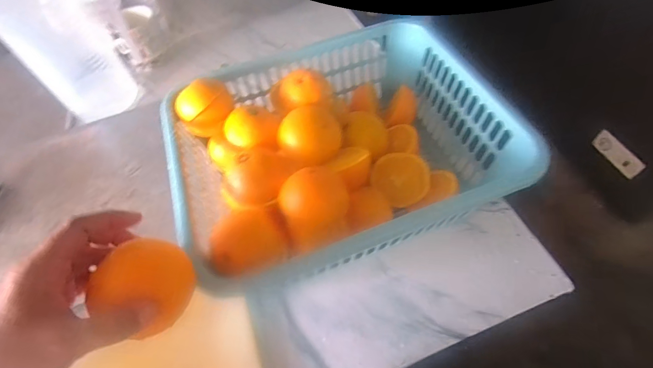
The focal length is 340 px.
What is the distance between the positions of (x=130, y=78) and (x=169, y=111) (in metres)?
0.345

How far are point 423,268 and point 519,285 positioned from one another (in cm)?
11.0

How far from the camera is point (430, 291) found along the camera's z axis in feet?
1.341

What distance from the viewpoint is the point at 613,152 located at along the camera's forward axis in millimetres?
1049

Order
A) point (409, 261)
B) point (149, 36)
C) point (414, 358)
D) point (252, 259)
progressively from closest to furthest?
point (252, 259), point (414, 358), point (409, 261), point (149, 36)

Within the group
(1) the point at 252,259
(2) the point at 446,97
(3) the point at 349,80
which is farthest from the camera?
(3) the point at 349,80

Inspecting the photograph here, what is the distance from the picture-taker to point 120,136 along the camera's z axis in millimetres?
594

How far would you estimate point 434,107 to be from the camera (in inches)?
19.92

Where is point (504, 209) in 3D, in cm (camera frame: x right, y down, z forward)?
(23.7, 3.4, 45.7)

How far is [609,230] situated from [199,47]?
1.311 m

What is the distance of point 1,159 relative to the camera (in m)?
0.600

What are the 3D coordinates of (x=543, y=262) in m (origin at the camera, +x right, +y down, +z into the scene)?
(0.266, 0.096, 0.421)

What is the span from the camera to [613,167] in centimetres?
106.2

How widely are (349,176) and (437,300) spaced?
0.593 ft

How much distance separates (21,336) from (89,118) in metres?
0.542

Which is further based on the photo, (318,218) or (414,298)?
(414,298)

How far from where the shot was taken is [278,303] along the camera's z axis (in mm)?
403

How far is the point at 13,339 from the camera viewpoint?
0.656ft

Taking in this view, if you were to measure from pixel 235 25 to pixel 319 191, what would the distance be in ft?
2.008

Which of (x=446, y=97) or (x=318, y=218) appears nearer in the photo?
(x=318, y=218)

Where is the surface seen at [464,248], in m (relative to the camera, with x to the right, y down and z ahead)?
(0.175, 0.081, 0.434)

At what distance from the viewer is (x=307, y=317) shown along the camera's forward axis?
39.6cm

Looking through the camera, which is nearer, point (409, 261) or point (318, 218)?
point (318, 218)
